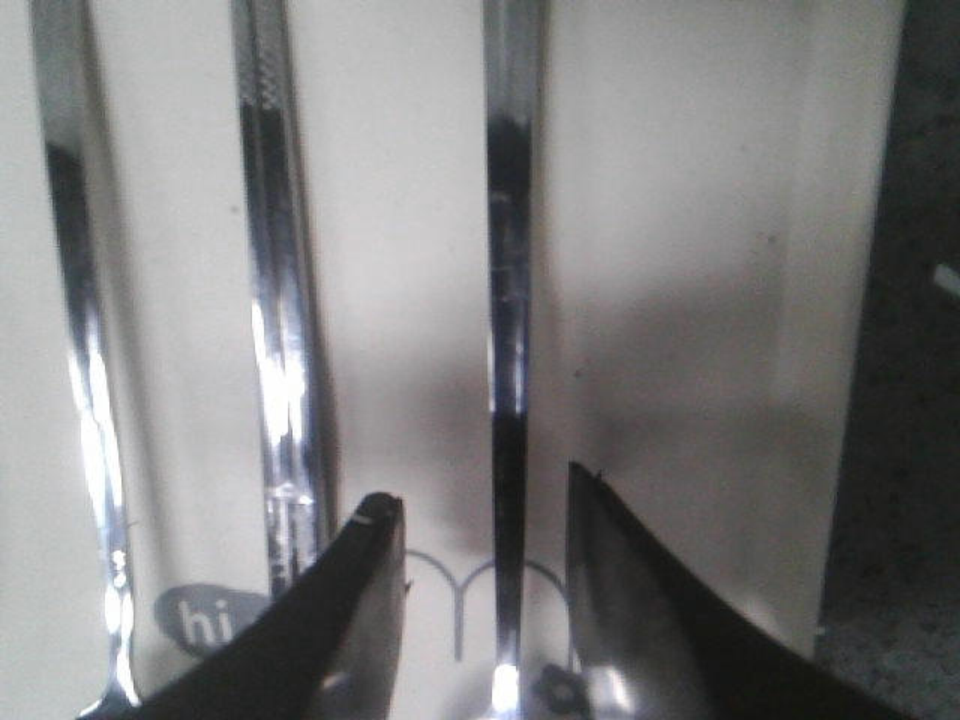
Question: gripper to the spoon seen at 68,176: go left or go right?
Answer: left

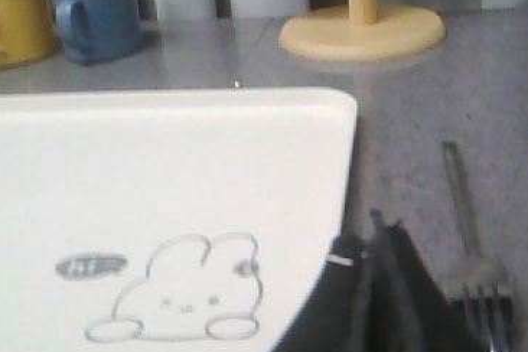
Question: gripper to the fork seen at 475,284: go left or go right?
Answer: right

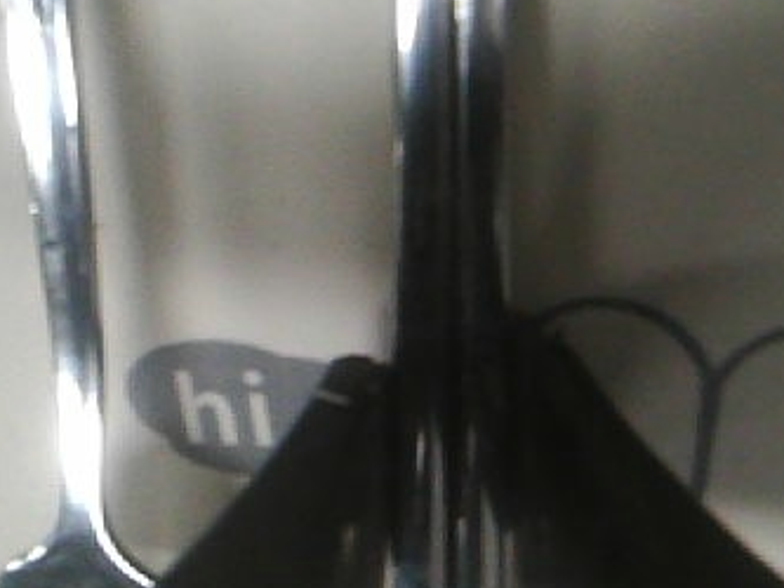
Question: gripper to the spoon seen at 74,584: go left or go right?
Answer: left

